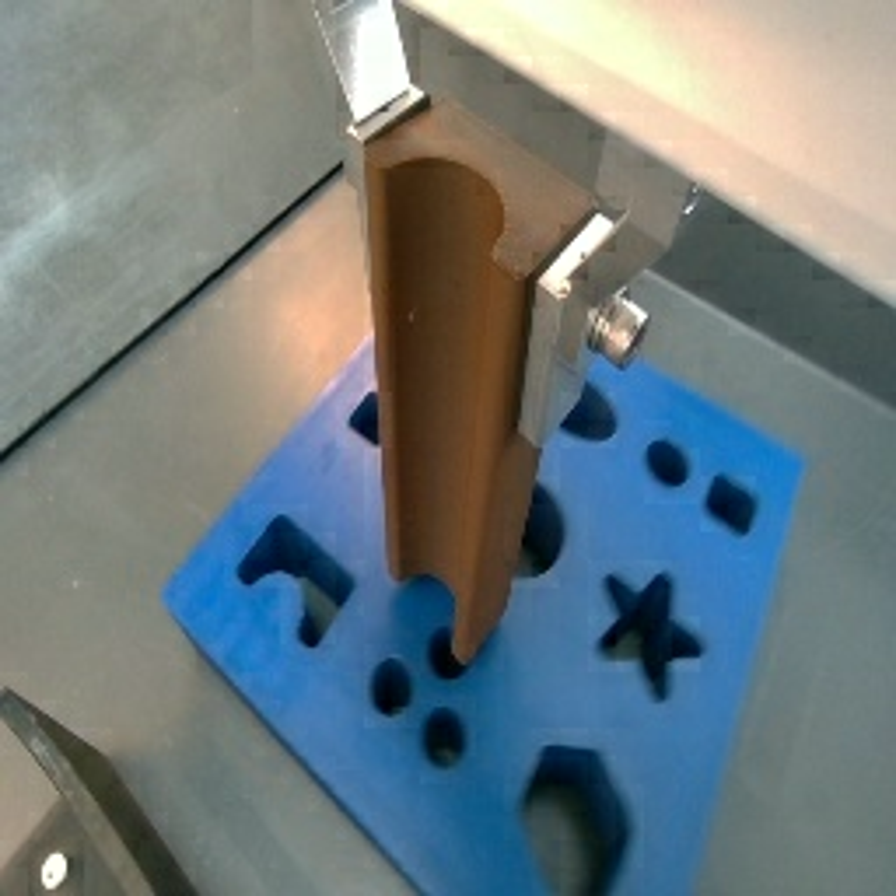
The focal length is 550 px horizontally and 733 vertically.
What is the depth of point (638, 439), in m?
0.285
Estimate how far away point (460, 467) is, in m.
0.175
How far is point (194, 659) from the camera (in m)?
0.285
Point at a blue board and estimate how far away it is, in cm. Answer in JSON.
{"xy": [659, 530], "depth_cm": 26.1}
